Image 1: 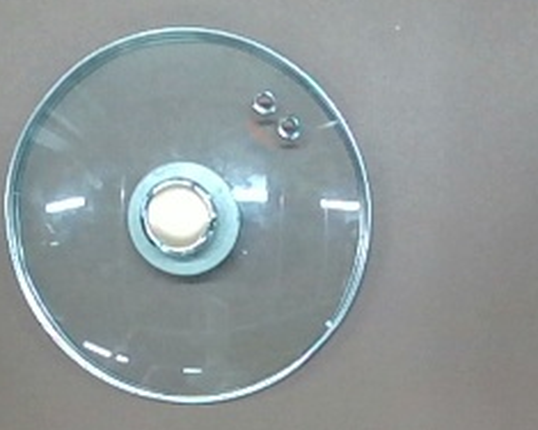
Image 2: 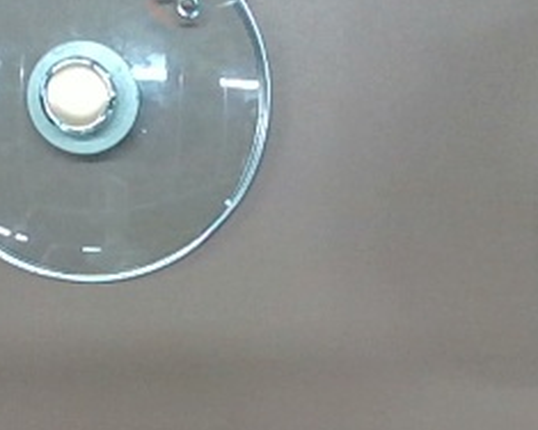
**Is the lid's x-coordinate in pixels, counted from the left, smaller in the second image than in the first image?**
yes

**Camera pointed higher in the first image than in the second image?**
yes

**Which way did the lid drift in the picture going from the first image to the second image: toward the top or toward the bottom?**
toward the top

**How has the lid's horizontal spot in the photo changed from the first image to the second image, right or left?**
left

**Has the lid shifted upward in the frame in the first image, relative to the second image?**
no

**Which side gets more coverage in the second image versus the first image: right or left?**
right

